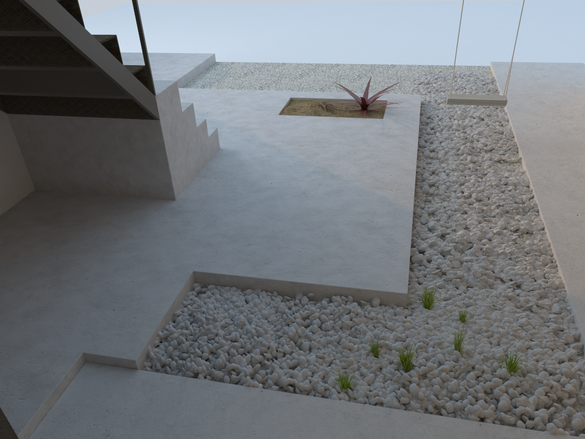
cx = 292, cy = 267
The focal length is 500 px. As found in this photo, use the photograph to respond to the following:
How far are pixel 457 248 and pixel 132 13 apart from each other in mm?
15034

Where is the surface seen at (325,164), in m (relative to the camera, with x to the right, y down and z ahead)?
(0.26, -0.81, 3.96)

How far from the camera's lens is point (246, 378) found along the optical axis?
2253 millimetres

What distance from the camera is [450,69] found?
21.0ft

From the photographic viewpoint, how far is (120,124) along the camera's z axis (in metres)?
3.32

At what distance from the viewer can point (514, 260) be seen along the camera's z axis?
2.97 meters

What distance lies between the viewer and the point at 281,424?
2.07 m

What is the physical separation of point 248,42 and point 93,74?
909 centimetres

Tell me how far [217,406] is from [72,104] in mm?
2300

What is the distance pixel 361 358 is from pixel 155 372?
981mm

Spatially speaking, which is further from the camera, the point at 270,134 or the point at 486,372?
the point at 270,134

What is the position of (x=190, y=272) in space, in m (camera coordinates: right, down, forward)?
(-0.58, 0.03, 2.86)

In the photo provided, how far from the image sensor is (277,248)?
3.02m

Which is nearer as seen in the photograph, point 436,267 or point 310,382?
point 310,382

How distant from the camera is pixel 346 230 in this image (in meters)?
3.15

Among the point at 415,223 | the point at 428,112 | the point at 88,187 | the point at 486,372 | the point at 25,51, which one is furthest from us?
the point at 428,112

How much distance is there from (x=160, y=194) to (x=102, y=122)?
60 centimetres

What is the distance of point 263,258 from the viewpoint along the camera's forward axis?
116 inches

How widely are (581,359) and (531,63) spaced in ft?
17.0

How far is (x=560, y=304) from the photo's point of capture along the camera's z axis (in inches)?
104

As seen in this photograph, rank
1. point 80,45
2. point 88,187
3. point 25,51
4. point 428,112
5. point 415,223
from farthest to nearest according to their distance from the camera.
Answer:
point 428,112, point 88,187, point 415,223, point 25,51, point 80,45

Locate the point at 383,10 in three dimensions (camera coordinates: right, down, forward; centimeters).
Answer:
(245, -695, 1364)

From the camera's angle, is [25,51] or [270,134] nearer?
[25,51]
